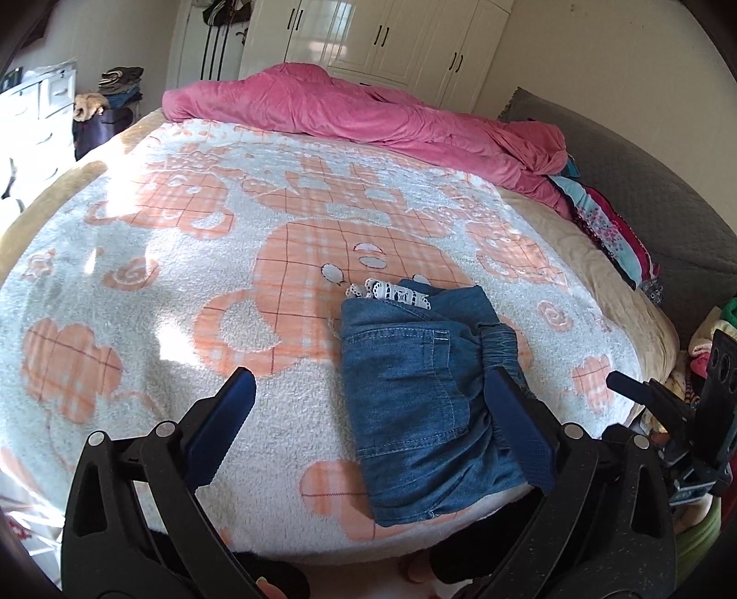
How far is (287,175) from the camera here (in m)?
0.473

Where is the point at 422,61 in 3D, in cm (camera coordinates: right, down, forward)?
(52.9, -223.5, 200.4)

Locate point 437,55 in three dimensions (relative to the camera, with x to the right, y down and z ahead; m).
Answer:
(0.677, -2.310, 1.961)

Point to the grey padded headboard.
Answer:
(645,175)

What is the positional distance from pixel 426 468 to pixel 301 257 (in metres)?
0.258

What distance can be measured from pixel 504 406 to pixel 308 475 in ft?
0.496

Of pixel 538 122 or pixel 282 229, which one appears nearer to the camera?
pixel 282 229

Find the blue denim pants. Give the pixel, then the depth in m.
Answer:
(414, 392), 0.197 m

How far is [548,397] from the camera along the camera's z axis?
26.8 cm

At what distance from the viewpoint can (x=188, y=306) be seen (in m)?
0.231

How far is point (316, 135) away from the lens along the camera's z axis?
72.6 centimetres

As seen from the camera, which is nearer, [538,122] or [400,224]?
[400,224]

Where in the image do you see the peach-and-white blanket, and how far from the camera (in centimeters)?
[184, 276], 25.3 centimeters

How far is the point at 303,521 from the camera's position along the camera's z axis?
0.486 feet

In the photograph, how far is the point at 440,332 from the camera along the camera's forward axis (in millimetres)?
224

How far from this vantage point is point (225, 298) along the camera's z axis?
0.251m

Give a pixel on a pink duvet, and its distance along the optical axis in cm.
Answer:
(368, 115), 74.7 cm

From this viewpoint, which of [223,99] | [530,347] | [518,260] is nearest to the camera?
[530,347]

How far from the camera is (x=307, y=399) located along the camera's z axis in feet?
0.687

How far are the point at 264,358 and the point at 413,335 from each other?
0.125 meters

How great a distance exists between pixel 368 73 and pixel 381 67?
0.439 feet
